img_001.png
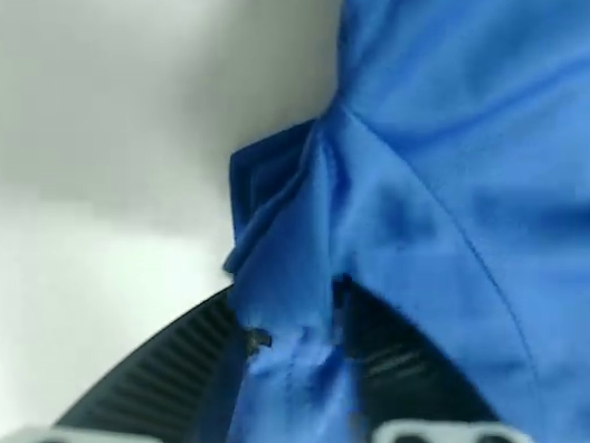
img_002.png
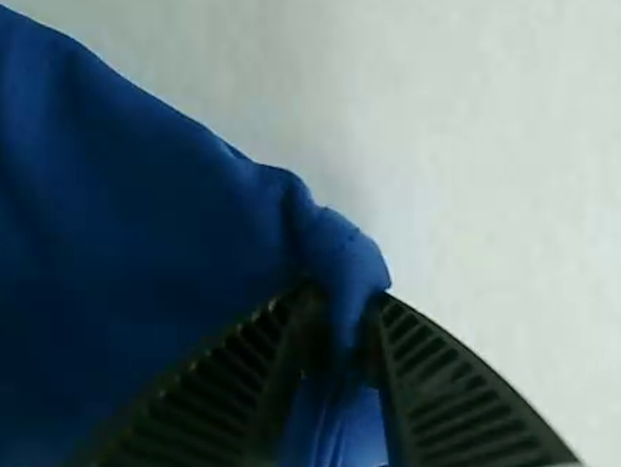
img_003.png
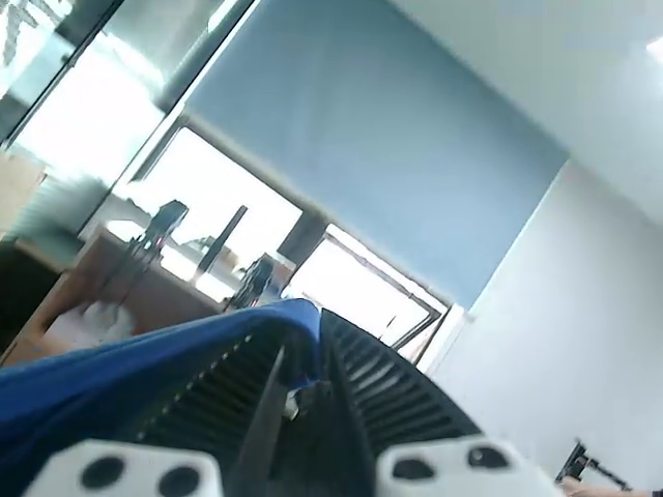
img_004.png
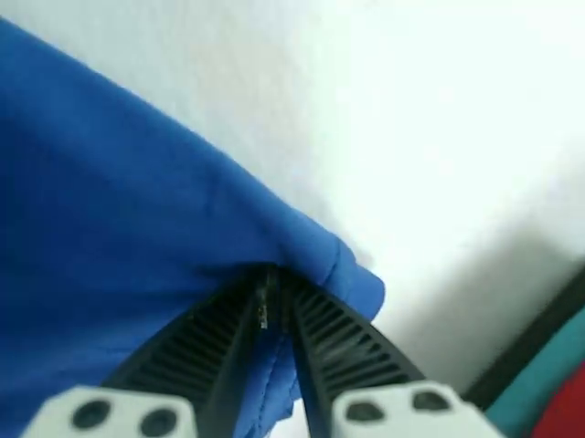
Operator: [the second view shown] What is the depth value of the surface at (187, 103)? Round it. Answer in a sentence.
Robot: The surface at (187, 103) lies at roughly 0.19 m from the camera.
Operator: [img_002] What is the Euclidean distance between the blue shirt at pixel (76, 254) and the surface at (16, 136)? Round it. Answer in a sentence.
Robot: Going straight from the blue shirt at pixel (76, 254) to the surface at (16, 136) covers 0.03 m.
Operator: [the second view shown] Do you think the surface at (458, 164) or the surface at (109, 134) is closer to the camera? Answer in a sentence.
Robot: Of the two, the surface at (458, 164) and the surface at (109, 134), the one nearest the camera is the surface at (109, 134).
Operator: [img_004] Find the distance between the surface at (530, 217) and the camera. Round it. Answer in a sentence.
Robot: The distance from the camera to the surface at (530, 217) is 0.14 m.
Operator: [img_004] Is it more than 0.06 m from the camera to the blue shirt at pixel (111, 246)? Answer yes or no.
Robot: Yes.
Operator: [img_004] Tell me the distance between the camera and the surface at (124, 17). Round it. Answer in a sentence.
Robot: The picture puts the surface at (124, 17) at a depth of 0.11 m.
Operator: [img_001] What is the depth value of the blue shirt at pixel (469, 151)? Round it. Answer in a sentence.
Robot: From where the picture was taken, the blue shirt at pixel (469, 151) is about 0.13 m away.
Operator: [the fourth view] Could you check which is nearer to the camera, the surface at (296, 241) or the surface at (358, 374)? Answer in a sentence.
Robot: Looking at the surface at (296, 241) and the surface at (358, 374), what sits nearer the lens is the surface at (358, 374).
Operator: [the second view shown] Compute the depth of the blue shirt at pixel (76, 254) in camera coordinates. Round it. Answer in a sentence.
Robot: The blue shirt at pixel (76, 254) sits 0.17 m from the camera.
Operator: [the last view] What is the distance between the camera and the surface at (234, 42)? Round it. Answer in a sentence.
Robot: The surface at (234, 42) lies at roughly 0.12 m from the camera.
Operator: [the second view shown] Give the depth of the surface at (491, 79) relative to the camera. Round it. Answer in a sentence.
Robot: The camera's distance to the surface at (491, 79) comes out to 0.19 m.
